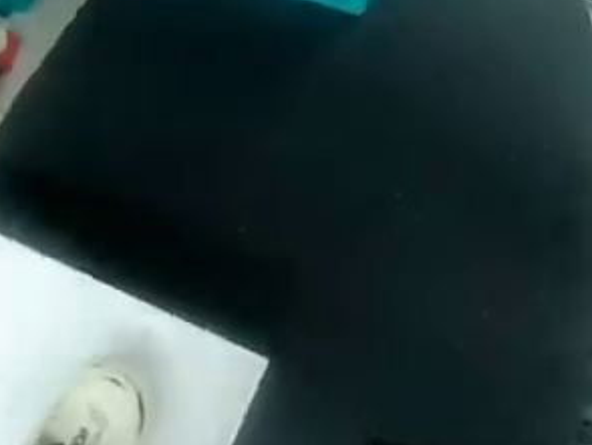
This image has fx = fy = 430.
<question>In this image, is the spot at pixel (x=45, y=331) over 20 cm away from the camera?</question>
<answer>yes</answer>
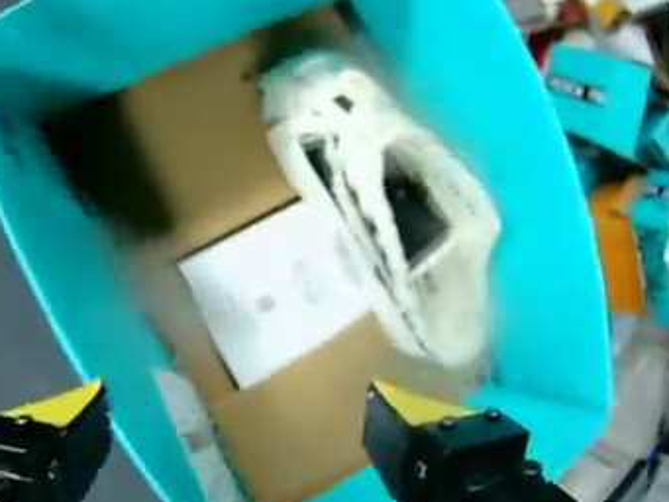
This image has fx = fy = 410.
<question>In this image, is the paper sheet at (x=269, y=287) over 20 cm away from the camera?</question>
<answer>yes</answer>
